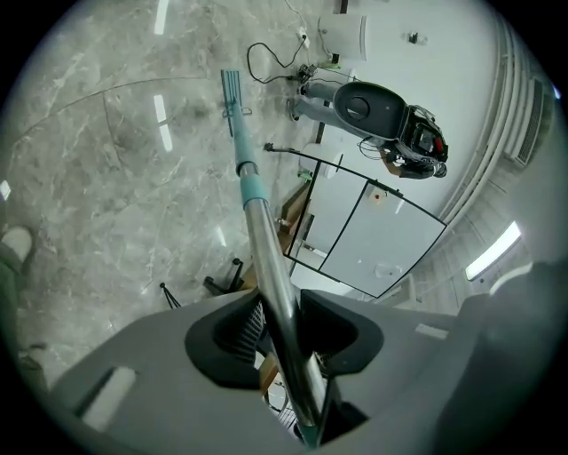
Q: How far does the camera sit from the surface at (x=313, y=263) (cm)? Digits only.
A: 400.7
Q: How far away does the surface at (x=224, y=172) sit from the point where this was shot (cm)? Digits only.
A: 73.7
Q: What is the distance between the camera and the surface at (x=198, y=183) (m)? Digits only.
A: 0.602
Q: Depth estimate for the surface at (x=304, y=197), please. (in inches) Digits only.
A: 96.4
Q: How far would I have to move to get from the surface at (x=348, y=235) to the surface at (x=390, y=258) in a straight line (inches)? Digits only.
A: 20.9
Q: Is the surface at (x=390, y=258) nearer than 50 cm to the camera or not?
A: No
